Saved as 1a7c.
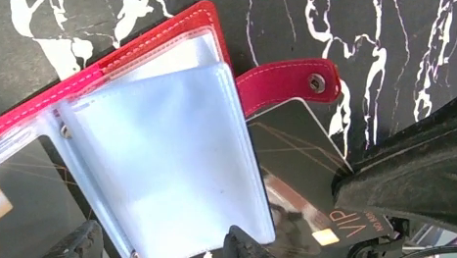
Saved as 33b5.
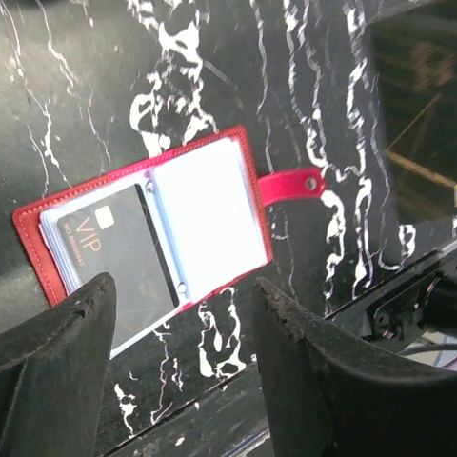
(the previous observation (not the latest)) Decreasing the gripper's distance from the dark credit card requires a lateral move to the right.
